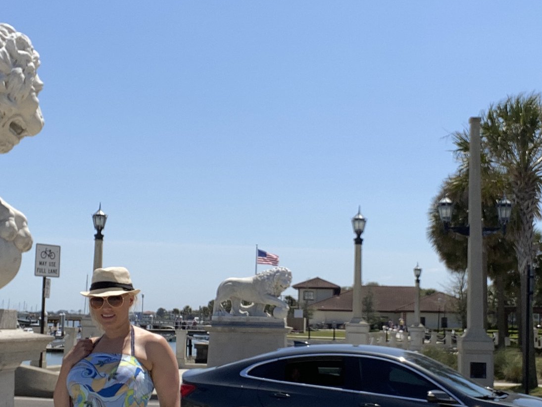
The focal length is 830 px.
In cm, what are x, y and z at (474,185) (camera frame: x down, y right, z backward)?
(-42, 484, -1969)

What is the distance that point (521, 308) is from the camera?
2862 centimetres

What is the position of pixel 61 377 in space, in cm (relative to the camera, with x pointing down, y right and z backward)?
(69, -82, -323)

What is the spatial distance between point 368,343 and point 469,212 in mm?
12486

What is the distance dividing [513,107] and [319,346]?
1782cm

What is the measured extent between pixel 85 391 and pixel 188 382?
21.3 ft

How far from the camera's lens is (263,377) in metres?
9.09

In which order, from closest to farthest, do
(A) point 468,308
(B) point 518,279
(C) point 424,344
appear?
(A) point 468,308 < (C) point 424,344 < (B) point 518,279

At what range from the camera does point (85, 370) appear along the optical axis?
313 centimetres

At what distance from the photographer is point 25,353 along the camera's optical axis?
3991 millimetres

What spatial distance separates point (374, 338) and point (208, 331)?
17915mm

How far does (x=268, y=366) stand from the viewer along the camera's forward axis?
30.1 ft

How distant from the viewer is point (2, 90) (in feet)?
12.9

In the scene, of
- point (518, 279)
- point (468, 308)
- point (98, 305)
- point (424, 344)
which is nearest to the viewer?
point (98, 305)

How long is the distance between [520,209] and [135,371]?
2308 cm

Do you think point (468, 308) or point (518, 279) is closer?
point (468, 308)

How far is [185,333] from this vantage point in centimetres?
2696

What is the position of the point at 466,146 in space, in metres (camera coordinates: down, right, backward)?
(-1.78, 6.23, -26.55)

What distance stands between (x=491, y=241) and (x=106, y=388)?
129ft

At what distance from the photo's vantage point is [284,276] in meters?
22.1

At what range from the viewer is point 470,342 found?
59.4 ft

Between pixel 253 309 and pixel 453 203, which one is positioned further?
pixel 453 203
